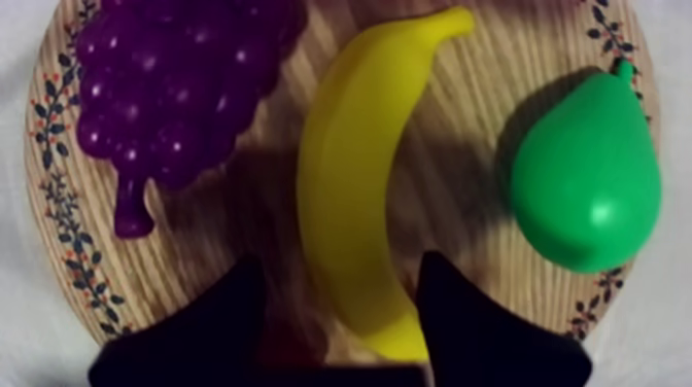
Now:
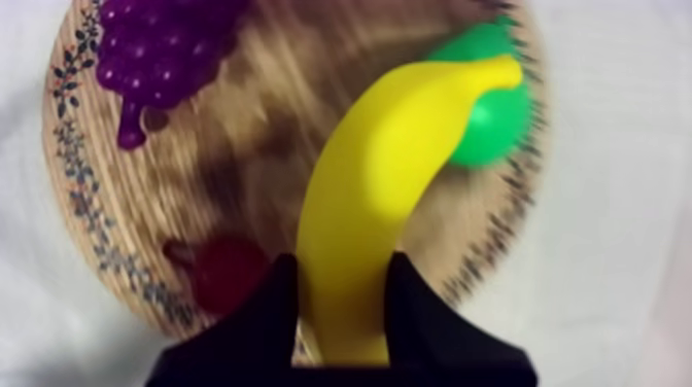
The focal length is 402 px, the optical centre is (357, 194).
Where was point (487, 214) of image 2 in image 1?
[574, 303]
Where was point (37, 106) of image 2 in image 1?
[20, 149]
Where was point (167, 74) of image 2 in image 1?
[176, 145]
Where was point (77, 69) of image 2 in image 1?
[63, 106]
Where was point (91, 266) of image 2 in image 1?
[98, 341]
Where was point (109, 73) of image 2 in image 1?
[94, 136]
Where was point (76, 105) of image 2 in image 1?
[65, 154]
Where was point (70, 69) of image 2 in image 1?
[54, 106]
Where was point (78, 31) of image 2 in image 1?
[62, 55]
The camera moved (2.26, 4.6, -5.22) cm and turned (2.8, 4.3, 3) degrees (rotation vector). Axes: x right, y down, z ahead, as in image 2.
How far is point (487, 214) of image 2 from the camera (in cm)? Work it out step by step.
Match in image 1: (574, 303)
Lens distortion: too large to triangulate
Depth by eye ~ 24.0 cm
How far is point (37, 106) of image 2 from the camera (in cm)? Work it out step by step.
Match in image 1: (20, 149)
Lens distortion: too large to triangulate
Depth by eye ~ 17.7 cm
